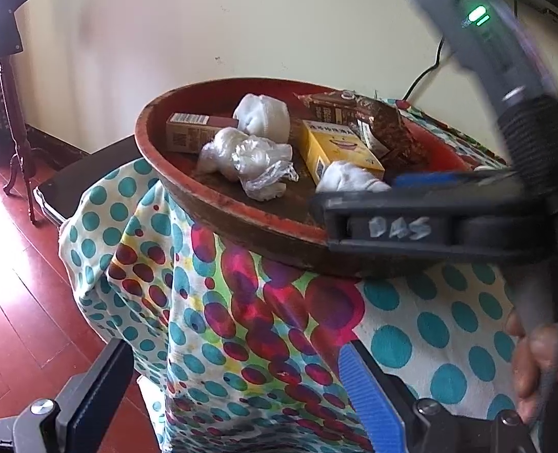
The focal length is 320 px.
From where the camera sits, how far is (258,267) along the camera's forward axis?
188 mm

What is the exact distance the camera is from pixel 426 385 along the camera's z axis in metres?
0.145

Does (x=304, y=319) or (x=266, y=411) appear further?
(x=266, y=411)

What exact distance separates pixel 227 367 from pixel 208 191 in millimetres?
161

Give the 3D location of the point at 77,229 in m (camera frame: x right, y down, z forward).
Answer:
(-0.253, -0.001, 0.340)

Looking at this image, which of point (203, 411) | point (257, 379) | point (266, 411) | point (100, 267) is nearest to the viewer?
point (257, 379)

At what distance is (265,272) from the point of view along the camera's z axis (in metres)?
0.186

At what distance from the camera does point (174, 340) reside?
263 millimetres

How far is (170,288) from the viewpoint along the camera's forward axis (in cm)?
30.1

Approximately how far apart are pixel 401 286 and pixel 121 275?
0.283 meters

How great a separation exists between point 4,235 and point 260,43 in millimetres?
1141

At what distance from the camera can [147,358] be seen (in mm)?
444

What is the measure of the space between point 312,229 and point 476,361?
0.131 meters

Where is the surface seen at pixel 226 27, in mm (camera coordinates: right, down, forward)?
(-105, -475, 633)

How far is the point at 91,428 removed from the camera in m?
0.061

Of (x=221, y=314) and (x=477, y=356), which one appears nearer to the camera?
(x=477, y=356)

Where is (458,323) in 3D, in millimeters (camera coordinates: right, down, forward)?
(118, 58, 172)

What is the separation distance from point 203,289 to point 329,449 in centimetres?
25.6

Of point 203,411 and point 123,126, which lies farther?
point 123,126

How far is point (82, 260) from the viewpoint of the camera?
34.4 cm

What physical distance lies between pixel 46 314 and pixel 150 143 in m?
0.810

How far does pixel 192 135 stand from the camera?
0.831 feet

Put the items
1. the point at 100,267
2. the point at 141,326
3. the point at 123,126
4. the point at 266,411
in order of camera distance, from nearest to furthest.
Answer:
the point at 266,411
the point at 100,267
the point at 141,326
the point at 123,126
